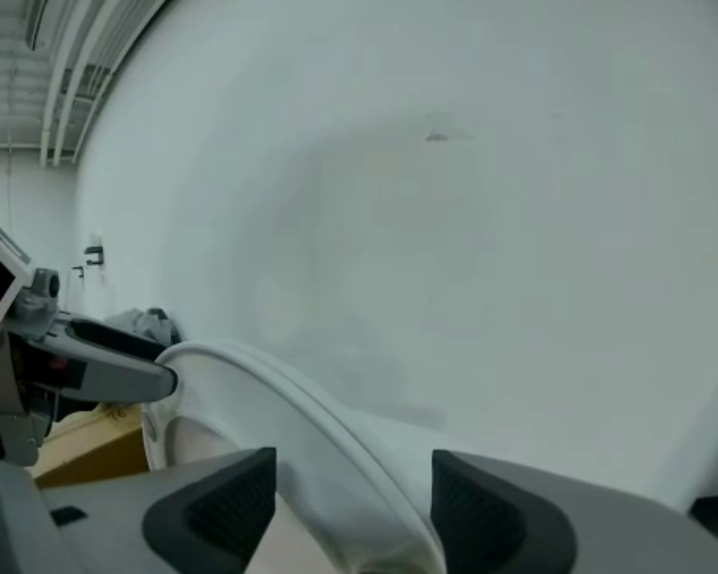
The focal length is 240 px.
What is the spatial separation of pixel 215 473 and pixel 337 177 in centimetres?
36.4

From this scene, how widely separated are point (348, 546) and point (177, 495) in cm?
9.8

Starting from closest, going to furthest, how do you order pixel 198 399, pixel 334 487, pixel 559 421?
pixel 334 487 → pixel 198 399 → pixel 559 421

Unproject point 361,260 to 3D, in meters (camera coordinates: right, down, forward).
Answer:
(0.003, -0.037, 0.332)

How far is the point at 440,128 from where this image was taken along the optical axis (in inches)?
11.11

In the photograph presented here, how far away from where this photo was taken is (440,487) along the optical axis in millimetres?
65

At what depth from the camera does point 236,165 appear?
0.434 m

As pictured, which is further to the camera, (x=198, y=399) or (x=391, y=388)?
(x=391, y=388)

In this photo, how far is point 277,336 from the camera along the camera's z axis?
0.402 metres

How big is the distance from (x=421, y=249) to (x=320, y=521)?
0.287 m

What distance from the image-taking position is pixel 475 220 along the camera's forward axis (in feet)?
0.889

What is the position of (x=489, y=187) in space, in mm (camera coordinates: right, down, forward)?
(153, -122, 263)

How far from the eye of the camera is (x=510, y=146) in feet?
0.819

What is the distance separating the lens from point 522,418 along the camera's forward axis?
0.245 meters

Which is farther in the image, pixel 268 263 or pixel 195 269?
pixel 195 269

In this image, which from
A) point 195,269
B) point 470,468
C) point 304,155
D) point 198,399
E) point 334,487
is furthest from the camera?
point 195,269

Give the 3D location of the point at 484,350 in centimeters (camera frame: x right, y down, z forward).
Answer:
(15.6, 7.3, 26.7)

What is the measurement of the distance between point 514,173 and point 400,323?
0.766 ft

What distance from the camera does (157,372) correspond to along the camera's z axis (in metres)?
0.123

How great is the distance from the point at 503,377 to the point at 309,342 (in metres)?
0.288

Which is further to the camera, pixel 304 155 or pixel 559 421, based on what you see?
pixel 304 155

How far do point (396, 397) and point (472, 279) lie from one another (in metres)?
0.191

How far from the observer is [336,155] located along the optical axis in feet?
1.127
